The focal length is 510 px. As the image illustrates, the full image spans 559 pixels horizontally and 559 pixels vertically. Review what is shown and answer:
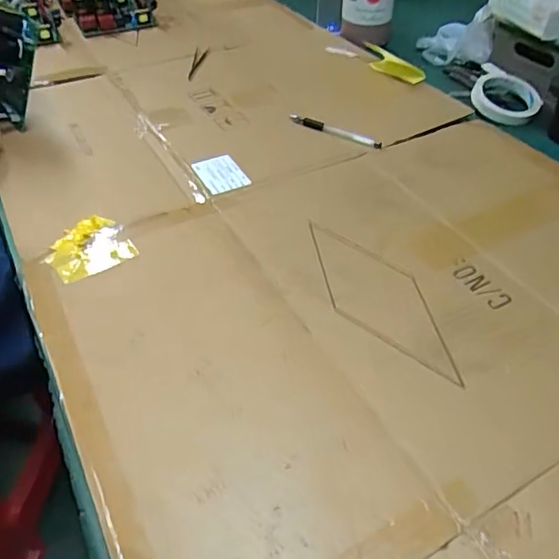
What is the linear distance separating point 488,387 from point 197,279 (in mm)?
266

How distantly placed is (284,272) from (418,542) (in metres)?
0.255

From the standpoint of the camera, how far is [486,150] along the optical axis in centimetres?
67.3

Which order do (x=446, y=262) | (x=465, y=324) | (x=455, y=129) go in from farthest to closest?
(x=455, y=129), (x=446, y=262), (x=465, y=324)

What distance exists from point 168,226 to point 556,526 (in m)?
0.422

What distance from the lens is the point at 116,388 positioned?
0.404 meters

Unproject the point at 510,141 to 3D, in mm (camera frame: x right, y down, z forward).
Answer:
(317, -189, 707)

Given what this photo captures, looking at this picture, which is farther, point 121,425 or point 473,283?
point 473,283

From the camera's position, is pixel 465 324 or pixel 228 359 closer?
pixel 228 359

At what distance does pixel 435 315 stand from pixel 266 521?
236 millimetres

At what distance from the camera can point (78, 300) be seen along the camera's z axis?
0.474m

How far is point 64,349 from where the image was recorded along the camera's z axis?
434 millimetres

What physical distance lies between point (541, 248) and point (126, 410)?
0.432m

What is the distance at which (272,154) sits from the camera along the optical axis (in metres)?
0.669

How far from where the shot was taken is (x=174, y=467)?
36.0 centimetres

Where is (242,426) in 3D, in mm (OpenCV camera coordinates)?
(-27, 108, 378)

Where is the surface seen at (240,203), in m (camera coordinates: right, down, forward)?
(-0.043, -0.086, 0.580)

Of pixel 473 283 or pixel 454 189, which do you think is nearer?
pixel 473 283

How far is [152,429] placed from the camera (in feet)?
1.250

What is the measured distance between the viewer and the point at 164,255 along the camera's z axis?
50.6 cm

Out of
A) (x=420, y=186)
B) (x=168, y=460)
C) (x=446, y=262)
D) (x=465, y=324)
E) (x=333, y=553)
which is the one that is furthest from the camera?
(x=420, y=186)

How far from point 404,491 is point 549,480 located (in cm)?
10.5

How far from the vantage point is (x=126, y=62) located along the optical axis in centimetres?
86.4
